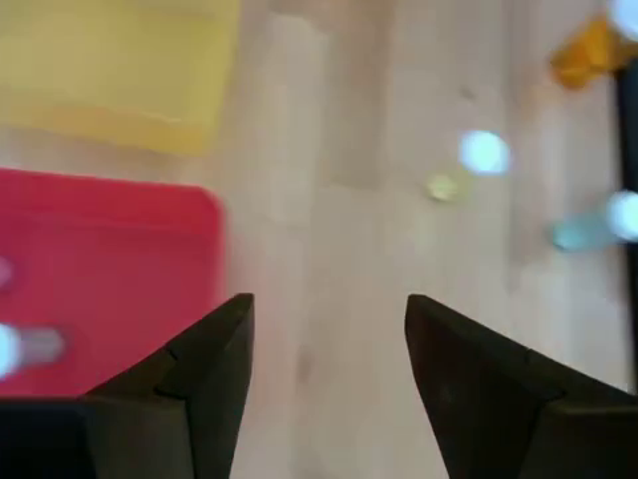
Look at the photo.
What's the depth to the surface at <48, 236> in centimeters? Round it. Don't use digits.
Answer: twenty-six centimetres
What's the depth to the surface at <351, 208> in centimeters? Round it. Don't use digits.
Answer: thirty centimetres
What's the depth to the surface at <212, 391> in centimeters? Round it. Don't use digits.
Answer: seven centimetres
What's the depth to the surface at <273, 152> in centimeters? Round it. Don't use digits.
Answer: thirty centimetres
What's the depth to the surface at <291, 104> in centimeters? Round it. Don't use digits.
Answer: thirty-one centimetres
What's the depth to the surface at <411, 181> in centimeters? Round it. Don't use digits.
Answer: thirty-one centimetres
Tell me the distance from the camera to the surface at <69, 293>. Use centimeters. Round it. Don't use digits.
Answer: twenty-five centimetres
